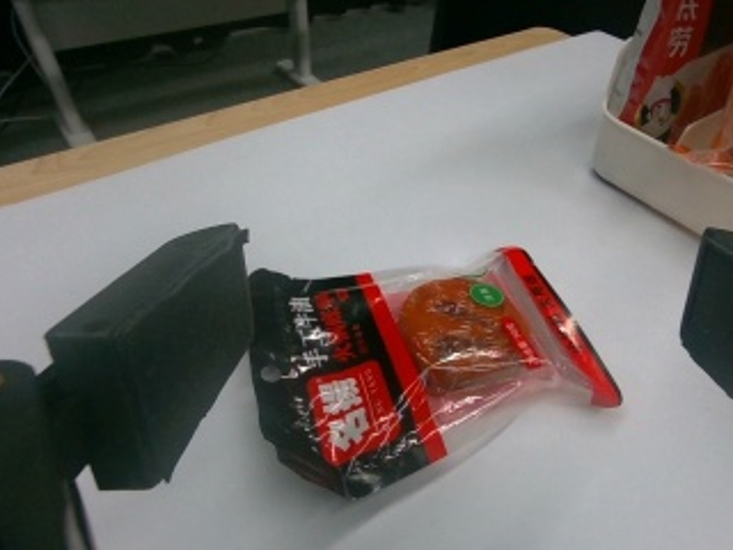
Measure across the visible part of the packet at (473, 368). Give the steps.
True span: about 15.1 cm
Edges: (255, 388), (597, 357)
Span in the image = sqrt((597 - 255)^2 + (388 - 357)^2) = 343 px
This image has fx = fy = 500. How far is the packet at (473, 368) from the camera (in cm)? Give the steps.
Depth = focal length * true span / span in the image = 500 * 15.1 / 343 = 22.0 cm
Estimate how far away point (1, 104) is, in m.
1.515
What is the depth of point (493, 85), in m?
0.473
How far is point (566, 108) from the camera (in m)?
0.452
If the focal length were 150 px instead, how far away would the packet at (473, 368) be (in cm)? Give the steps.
Depth = focal length * true span / span in the image = 150 * 15.1 / 343 = 6.6 cm
